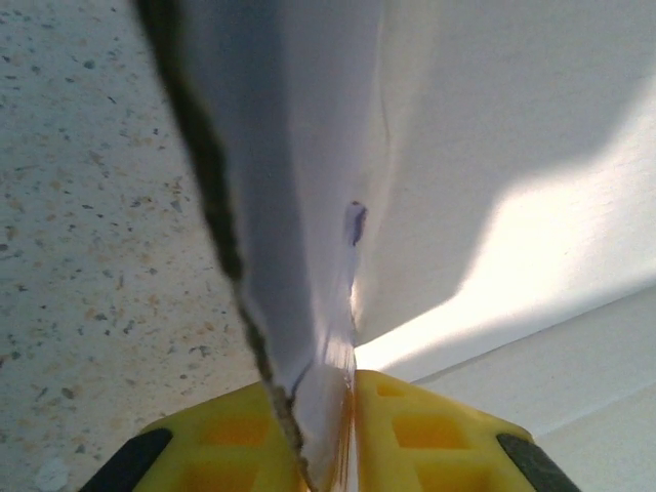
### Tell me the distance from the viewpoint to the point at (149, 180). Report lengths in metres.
0.129

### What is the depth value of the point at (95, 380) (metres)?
0.110

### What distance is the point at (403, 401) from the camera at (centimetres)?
7.3

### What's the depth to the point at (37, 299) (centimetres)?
11.1

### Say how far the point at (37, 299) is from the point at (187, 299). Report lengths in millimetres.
40

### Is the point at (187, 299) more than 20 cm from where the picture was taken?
no

